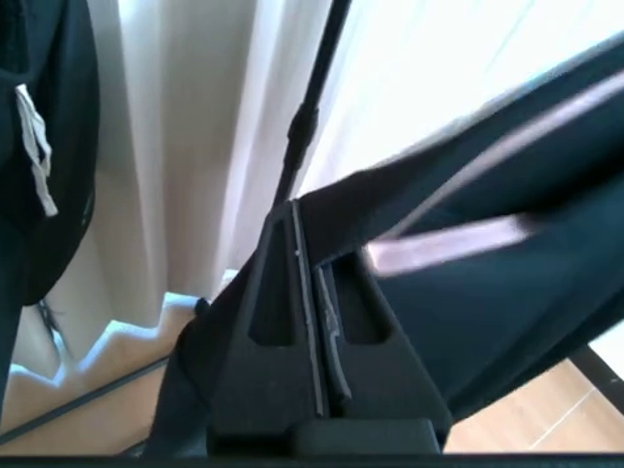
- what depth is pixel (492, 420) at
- 122 centimetres
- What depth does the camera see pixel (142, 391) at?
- 103 centimetres
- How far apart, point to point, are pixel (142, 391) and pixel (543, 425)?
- 110 centimetres
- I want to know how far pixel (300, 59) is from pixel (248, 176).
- 27 centimetres
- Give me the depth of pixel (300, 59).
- 70 centimetres
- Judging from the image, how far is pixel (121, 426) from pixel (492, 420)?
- 98 centimetres
